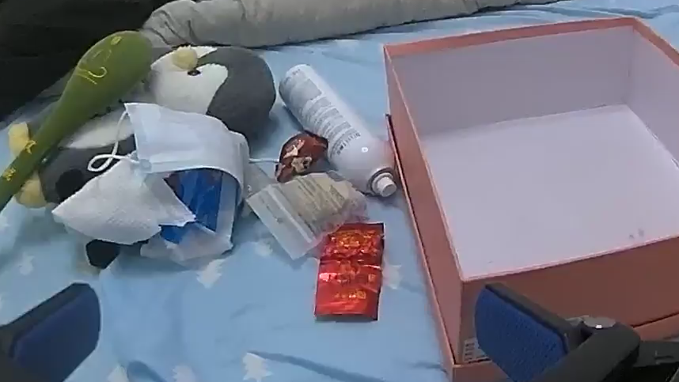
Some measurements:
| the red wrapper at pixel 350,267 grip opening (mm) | 55 |
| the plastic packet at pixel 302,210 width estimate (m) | 0.088 |
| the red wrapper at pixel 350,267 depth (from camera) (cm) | 50.6 |
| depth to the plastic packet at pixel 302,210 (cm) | 54.9 |
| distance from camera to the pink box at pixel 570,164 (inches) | 22.6 |
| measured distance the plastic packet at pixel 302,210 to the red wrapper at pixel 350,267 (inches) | 3.0 |
